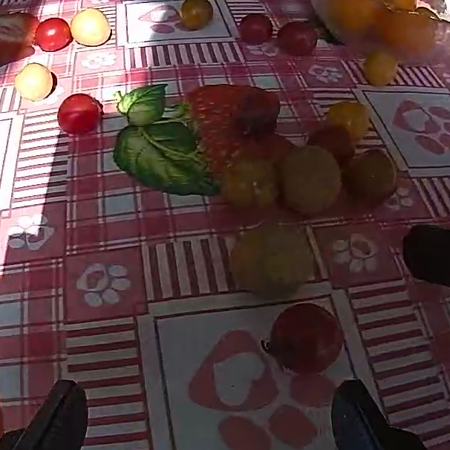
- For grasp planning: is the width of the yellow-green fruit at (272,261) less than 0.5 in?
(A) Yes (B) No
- B
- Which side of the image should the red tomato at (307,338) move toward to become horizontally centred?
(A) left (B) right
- A
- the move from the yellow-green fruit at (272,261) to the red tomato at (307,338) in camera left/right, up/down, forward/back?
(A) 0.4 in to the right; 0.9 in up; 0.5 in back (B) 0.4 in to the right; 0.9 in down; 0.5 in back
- B
